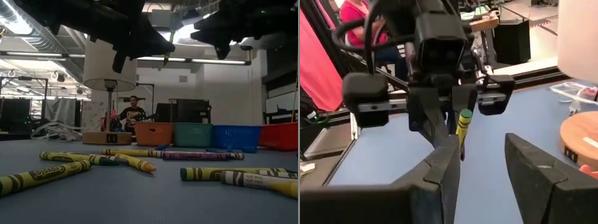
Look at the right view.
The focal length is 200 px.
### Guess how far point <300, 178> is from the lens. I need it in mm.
1834 mm

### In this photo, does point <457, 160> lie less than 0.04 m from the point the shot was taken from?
no

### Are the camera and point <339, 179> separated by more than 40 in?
no

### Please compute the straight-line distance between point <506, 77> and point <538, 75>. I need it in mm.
478 mm

